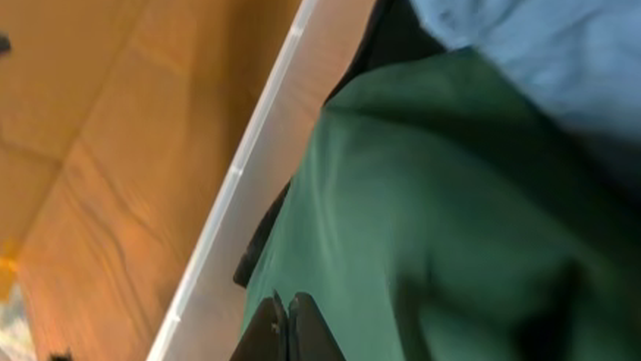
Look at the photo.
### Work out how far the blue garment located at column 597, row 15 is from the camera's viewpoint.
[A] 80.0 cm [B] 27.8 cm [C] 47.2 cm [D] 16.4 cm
[D] 16.4 cm

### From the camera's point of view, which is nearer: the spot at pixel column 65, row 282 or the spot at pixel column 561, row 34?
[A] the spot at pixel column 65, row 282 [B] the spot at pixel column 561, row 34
[B] the spot at pixel column 561, row 34

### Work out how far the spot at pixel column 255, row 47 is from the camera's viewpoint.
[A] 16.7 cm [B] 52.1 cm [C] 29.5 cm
[B] 52.1 cm

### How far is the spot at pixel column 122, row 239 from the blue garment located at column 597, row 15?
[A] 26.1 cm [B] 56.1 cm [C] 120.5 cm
[B] 56.1 cm

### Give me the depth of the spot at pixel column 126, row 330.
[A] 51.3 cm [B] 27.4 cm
[A] 51.3 cm

